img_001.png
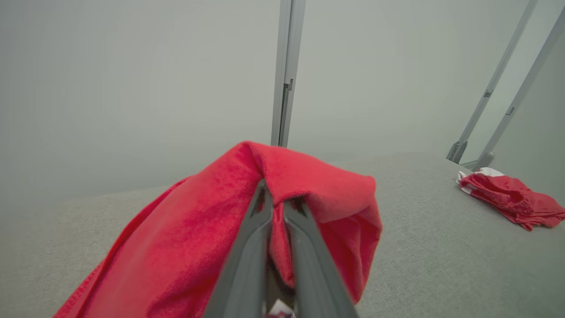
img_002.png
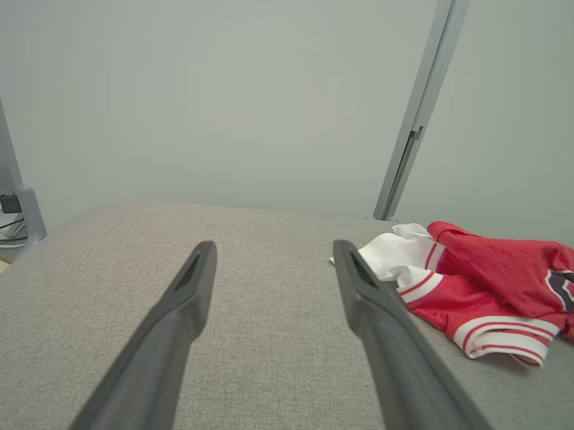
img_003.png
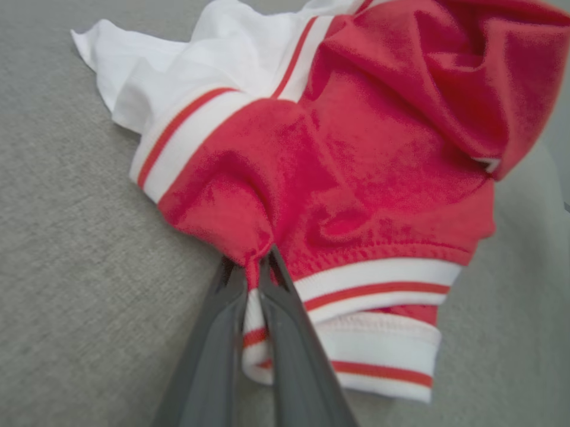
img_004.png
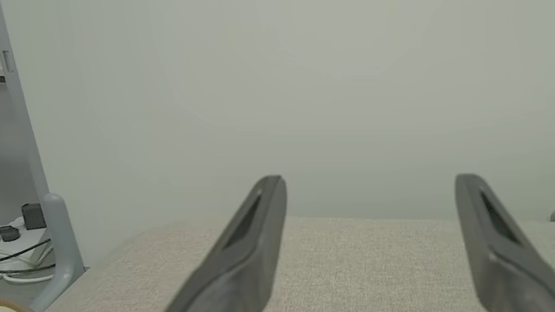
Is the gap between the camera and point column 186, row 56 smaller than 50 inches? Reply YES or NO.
YES
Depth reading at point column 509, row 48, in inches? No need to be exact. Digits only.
24
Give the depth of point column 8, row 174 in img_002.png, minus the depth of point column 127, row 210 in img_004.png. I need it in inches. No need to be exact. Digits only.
20
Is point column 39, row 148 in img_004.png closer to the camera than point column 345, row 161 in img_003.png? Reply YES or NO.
NO
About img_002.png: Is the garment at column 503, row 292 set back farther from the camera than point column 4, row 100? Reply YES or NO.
NO
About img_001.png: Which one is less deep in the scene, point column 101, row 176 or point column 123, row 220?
point column 123, row 220
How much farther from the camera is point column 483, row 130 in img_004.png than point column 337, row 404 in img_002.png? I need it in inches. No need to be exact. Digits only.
18
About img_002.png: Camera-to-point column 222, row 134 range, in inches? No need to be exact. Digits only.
29
